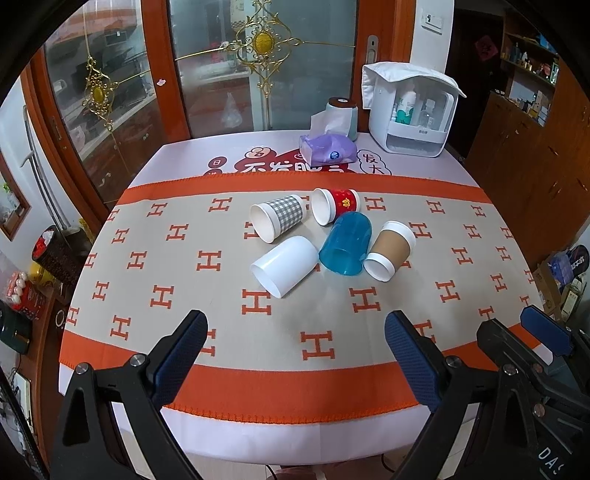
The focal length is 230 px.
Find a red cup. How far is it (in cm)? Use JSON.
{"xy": [328, 204], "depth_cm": 38.9}
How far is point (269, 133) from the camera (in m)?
0.70
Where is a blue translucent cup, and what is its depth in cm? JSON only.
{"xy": [351, 244], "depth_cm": 33.7}
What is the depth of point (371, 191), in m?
0.51
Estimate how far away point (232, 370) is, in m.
0.28
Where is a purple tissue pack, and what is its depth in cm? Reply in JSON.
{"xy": [328, 148], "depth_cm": 53.8}
